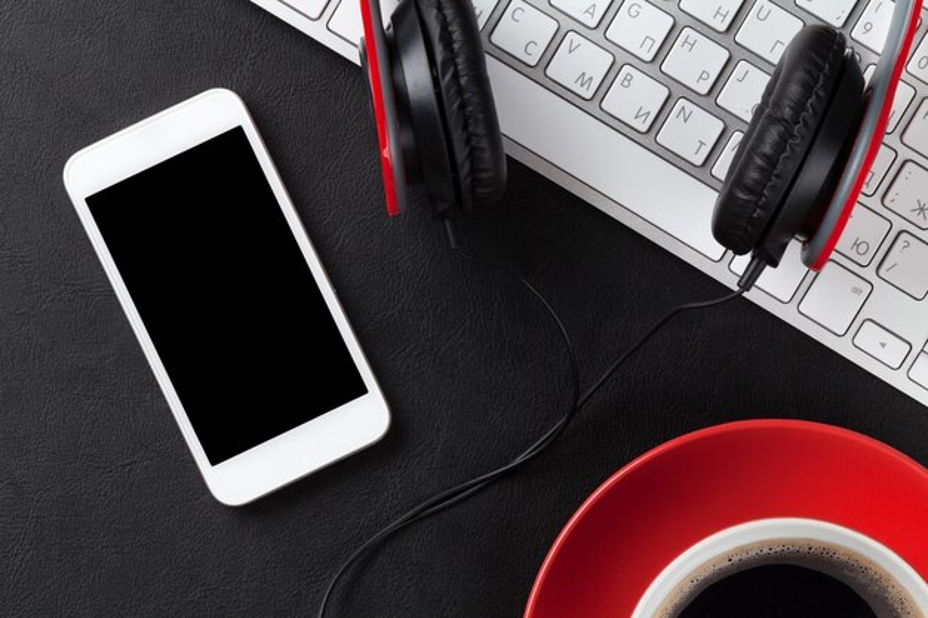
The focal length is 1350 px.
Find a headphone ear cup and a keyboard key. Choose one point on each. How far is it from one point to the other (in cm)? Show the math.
Headphone ear cup: pixel (780, 138), depth: about 36.8 cm
Keyboard key: pixel (605, 157), depth: about 40.6 cm
Offset in the image plane: about 4.4 cm
Depth offset = 40.6 - 36.8 = 3.8 cm
Total distance = sqrt(offset in the image plane^2 + depth offset^2) = sqrt(4.4^2 + 3.8^2) = 5.8 cm
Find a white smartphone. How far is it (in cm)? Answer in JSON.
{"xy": [227, 297], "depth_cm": 42.7}
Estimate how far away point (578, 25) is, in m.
0.399
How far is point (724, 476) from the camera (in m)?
0.389
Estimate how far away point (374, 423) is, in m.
0.426
